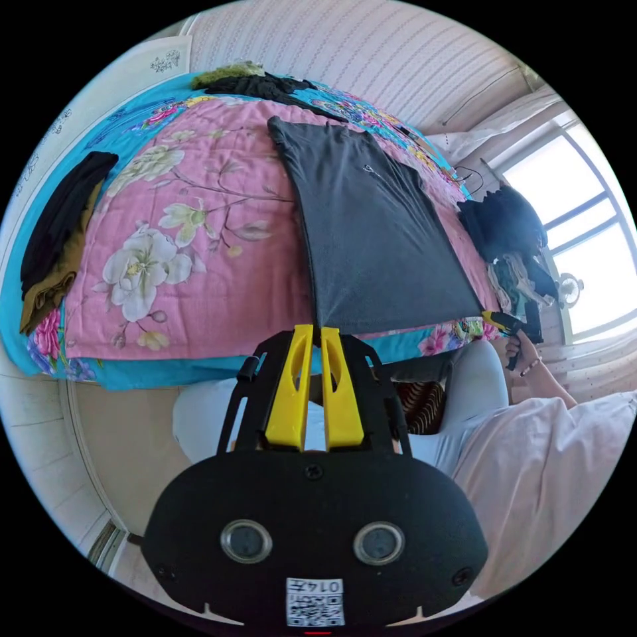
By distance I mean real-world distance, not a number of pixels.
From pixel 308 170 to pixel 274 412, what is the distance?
0.400 meters

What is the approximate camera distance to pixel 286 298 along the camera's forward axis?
23.4 centimetres

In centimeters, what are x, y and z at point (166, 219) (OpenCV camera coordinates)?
(-20.8, -14.0, 17.4)

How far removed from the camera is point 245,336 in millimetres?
215

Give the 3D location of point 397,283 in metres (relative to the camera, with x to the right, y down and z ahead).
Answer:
(0.136, -0.072, 0.311)

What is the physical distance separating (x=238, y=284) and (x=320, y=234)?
145 mm

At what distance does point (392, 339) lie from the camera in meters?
0.333

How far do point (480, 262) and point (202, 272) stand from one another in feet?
2.976

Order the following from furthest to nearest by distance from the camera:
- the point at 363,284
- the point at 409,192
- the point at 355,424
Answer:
the point at 409,192
the point at 363,284
the point at 355,424

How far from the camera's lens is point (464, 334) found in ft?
1.481

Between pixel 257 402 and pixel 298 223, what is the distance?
0.872 ft

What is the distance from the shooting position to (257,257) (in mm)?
226

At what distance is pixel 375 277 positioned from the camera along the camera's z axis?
0.977 feet

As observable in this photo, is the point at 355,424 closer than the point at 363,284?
Yes

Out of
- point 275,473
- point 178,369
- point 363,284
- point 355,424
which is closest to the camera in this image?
point 275,473

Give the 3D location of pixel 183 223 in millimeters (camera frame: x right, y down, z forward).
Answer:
(-183, -133, 185)

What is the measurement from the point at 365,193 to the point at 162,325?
1.414ft

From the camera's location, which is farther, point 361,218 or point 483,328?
point 483,328

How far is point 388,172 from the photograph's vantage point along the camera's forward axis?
1.402 feet

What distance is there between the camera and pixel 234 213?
0.723ft

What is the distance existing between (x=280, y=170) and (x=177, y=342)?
12.91 inches

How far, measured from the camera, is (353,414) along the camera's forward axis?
2.66 inches

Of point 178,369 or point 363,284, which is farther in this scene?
point 363,284
